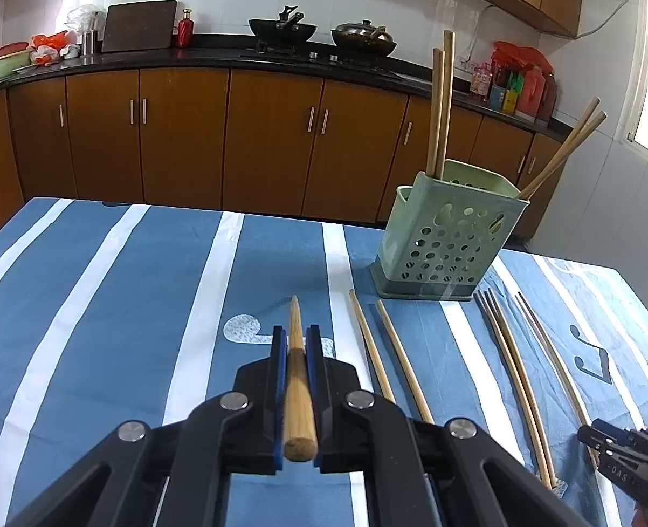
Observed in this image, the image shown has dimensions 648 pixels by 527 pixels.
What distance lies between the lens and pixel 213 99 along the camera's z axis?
1184 millimetres

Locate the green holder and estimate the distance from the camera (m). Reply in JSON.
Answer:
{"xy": [448, 233], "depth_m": 0.314}

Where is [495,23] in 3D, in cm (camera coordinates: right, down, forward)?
(118.1, -155.7, 154.1)

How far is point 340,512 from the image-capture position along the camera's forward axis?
0.579 ft

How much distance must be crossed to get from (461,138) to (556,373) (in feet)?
4.657

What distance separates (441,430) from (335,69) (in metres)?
1.409

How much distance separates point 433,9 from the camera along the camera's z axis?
1.485 meters

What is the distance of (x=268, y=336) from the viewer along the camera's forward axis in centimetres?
28.8

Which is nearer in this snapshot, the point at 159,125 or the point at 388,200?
the point at 159,125

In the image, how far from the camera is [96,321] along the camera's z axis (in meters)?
0.250

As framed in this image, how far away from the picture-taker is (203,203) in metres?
1.480

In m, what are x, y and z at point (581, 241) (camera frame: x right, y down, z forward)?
(1.534, -0.114, 1.525)

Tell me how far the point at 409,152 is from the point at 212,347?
1434mm

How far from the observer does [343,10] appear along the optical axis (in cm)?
146.0

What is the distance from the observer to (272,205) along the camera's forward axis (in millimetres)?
1548

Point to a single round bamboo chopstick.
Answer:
(297,378)

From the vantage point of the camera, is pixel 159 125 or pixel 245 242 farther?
pixel 159 125

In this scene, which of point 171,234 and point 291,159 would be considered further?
point 291,159

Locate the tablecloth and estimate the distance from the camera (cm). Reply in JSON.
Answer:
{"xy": [82, 335], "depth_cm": 23.2}

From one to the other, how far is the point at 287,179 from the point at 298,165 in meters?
0.088
